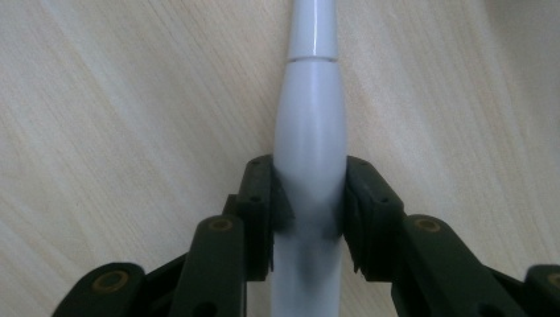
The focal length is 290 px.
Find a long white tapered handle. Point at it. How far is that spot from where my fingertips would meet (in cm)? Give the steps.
Where the fingertips would meet: at (302, 175), depth ≈ 11.2 cm
Long white tapered handle: at (311, 99), depth ≈ 7.7 cm
Ahead = object depth - fingertip depth = 7.7 - 11.2 = -3.5 cm
Right of the fingertips ≈ 0.0 cm
Down from the fingertips ≈ -2.2 cm
Distance = sqrt(ahead^2 + right^2 + down^2) = sqrt((-3.5)^2 + 0.0^2 + (-2.2)^2) = 4.1 cm
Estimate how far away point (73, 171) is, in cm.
11.0
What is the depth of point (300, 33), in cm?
7.6
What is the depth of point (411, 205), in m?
0.11
